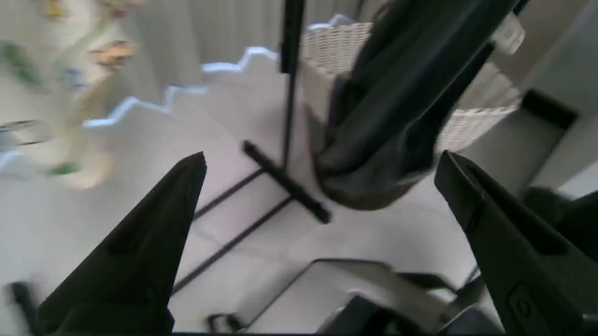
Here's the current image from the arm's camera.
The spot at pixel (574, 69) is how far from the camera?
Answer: 1135mm
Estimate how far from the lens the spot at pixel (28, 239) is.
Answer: 805mm
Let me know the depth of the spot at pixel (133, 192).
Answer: 920mm
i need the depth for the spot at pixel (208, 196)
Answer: 939mm
